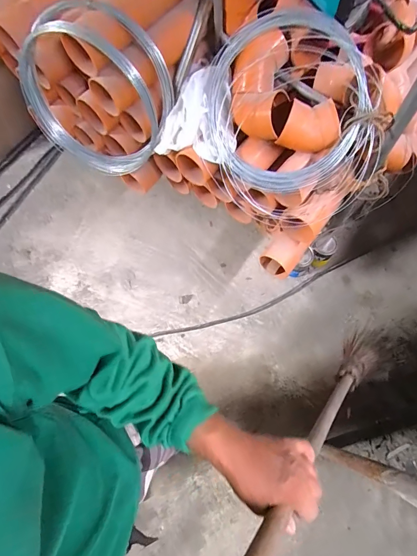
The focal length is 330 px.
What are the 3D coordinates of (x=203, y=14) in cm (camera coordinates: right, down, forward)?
(-1.0, -76.1, 102.9)

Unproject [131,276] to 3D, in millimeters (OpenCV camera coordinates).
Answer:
(-317, -2, 1419)

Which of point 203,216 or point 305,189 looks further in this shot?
point 203,216

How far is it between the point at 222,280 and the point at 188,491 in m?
0.810

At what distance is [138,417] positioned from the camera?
35.3cm

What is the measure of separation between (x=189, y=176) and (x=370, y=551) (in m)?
1.431

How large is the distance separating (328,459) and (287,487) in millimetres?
900

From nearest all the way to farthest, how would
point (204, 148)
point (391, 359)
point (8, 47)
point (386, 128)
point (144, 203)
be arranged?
point (386, 128), point (204, 148), point (8, 47), point (391, 359), point (144, 203)

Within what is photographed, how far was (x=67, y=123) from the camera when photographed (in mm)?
1189

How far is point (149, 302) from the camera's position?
138.3 cm

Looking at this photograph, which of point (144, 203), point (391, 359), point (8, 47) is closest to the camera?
point (8, 47)

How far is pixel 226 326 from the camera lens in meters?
1.339

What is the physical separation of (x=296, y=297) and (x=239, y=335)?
0.290 m

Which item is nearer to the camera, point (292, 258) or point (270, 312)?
point (292, 258)

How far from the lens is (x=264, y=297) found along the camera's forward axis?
1.371 metres

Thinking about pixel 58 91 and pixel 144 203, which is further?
pixel 144 203

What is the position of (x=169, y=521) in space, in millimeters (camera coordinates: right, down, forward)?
(-134, 846, 1093)

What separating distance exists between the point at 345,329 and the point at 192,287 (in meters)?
0.644

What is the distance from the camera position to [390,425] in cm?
114.2

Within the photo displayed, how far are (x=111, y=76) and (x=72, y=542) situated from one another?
1052mm

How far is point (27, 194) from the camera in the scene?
60.96 inches

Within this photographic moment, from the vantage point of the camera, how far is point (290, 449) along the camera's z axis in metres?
0.369

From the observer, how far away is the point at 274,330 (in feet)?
4.305
